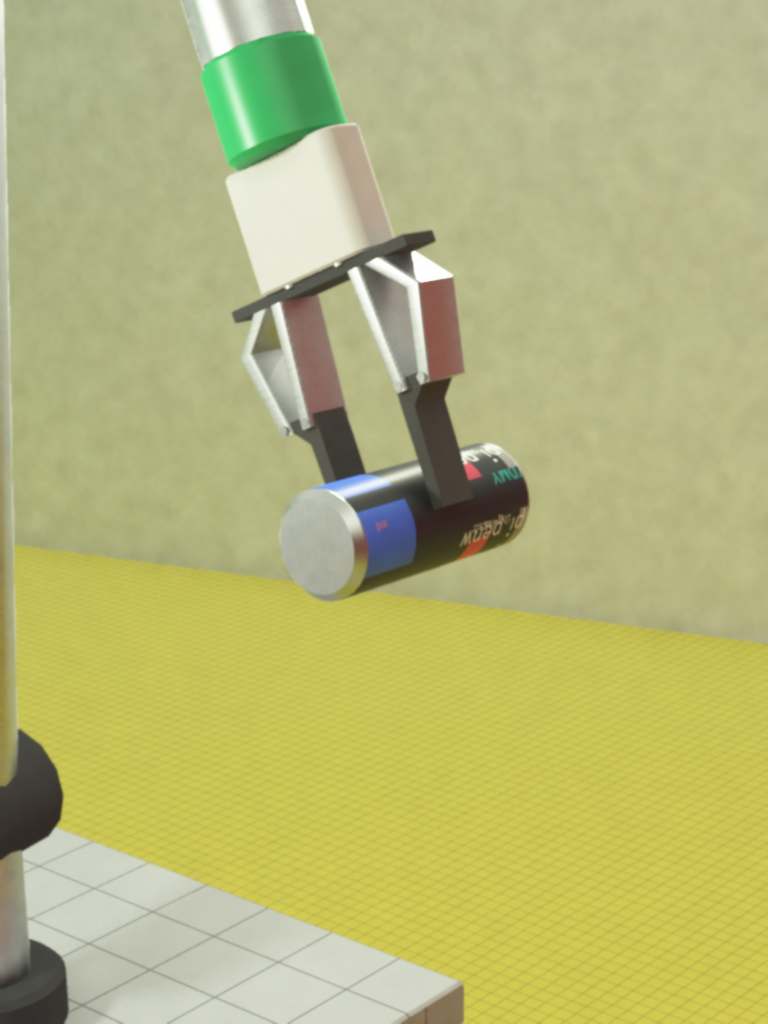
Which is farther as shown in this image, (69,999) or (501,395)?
(501,395)

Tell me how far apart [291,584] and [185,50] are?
1204mm

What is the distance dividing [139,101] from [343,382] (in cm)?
76.9

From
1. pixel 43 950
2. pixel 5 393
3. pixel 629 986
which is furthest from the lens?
pixel 629 986

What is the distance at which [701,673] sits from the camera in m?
4.31

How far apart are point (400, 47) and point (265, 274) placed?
352.6 centimetres

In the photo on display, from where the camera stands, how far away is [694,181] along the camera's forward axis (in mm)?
4275

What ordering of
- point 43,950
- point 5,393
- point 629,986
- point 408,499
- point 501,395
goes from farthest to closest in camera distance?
point 501,395 > point 629,986 > point 43,950 > point 5,393 > point 408,499

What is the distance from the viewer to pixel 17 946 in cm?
126.3

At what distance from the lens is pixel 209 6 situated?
1.03 meters

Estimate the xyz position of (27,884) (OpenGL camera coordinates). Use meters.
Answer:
(-0.242, -0.253, -1.472)

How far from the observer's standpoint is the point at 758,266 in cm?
426.3

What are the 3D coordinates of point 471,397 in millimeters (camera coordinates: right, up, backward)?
(186, 244, -4615)

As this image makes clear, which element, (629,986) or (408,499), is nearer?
(408,499)

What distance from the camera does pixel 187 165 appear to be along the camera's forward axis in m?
4.77

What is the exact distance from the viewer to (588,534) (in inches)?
180.23

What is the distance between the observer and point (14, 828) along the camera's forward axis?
1.24 meters

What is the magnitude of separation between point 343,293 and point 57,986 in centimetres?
349.7

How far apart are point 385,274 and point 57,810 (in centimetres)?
43.1

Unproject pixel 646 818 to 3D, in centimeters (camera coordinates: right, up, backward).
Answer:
(44.2, -51.6, -365.0)

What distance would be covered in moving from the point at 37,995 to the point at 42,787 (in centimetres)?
12.1

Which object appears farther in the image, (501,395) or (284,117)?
(501,395)

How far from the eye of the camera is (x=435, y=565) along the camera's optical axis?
3.400 feet
